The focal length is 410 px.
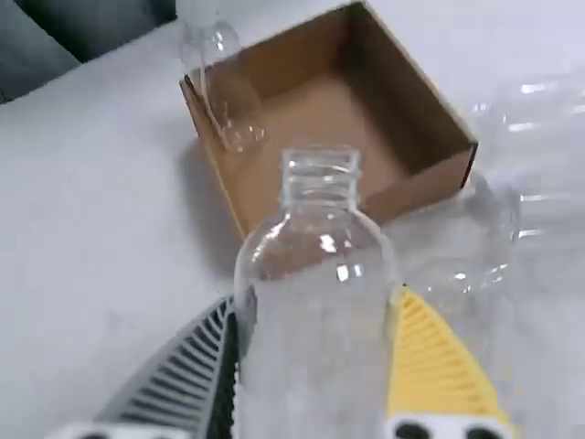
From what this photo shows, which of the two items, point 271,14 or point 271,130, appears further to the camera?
point 271,14

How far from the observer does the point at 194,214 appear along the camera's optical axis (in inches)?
12.02

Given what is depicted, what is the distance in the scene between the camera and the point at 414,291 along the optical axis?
258mm

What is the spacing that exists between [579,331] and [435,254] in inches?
3.47

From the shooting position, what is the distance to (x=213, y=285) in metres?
0.280

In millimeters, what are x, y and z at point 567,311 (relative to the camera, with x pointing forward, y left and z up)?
(241, -159, -53)

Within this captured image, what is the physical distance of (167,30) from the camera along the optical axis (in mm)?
390

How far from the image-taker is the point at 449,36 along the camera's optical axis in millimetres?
332

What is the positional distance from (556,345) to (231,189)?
0.722ft

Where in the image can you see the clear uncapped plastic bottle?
[314, 266]

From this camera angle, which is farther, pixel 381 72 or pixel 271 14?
pixel 271 14

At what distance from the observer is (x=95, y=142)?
1.139 feet

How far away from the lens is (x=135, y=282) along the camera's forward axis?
290mm

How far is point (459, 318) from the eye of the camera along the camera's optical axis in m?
0.247

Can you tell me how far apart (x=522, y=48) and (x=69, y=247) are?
1.226ft

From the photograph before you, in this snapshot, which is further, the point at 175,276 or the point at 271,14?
the point at 271,14

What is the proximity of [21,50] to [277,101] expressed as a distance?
24.4 cm

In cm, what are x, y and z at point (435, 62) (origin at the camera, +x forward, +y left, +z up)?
(32.4, -11.1, 12.4)
